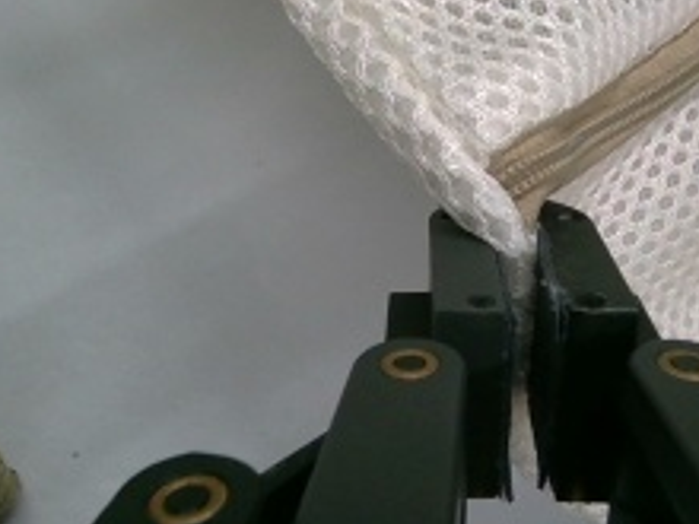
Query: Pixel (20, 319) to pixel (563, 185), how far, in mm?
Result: About 113mm
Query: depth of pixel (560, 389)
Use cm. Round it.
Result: About 8cm
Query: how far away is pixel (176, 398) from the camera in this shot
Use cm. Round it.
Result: About 15cm
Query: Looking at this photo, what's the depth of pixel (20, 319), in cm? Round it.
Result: About 15cm
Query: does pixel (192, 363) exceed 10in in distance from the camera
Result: No
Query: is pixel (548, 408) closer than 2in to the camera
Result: No
